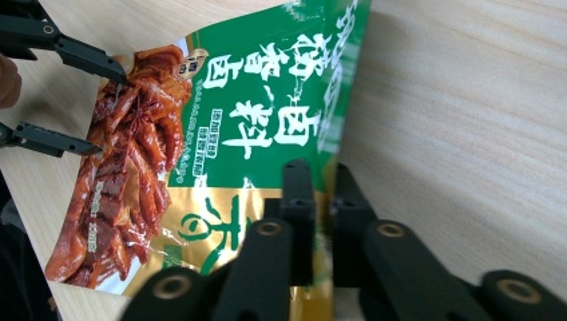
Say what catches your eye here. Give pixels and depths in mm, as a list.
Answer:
- pouch [221, 126]: 151 mm

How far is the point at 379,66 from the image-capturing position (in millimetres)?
136

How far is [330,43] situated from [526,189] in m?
0.09

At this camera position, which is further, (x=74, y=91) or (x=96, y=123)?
(x=74, y=91)

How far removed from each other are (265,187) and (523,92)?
109mm

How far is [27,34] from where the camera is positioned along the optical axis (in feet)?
0.56

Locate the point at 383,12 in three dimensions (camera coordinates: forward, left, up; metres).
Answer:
(0.142, -0.050, 0.073)

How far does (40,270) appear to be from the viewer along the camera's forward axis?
296mm

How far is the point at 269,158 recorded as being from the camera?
13.7 cm

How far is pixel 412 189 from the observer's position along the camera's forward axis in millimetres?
116

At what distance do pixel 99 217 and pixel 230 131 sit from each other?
4.03 inches

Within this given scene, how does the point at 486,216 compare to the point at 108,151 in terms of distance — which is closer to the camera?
the point at 486,216

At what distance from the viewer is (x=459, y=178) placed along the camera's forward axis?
0.11m

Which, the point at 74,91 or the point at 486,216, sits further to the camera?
the point at 74,91

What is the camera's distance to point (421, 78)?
0.13 meters

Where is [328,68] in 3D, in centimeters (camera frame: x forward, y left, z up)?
(12.0, -1.9, 3.8)

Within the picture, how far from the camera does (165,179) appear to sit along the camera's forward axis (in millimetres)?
158

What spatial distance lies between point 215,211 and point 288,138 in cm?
5.0
